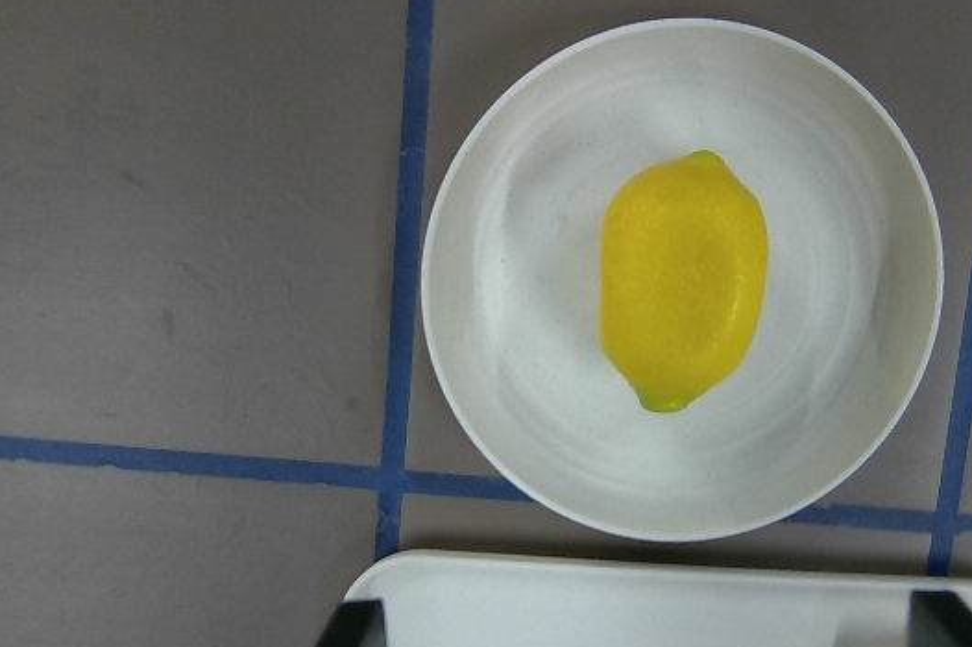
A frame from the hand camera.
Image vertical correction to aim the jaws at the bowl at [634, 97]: up
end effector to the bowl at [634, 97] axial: 7.3 in
